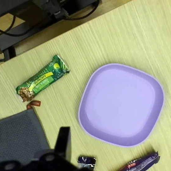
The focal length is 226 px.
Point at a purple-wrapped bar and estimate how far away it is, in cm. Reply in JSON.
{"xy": [135, 168], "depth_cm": 55.8}
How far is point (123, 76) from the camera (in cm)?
53.2
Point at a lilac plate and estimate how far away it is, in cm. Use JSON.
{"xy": [121, 105], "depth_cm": 54.7}
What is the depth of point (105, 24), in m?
0.504
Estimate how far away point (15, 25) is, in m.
1.207
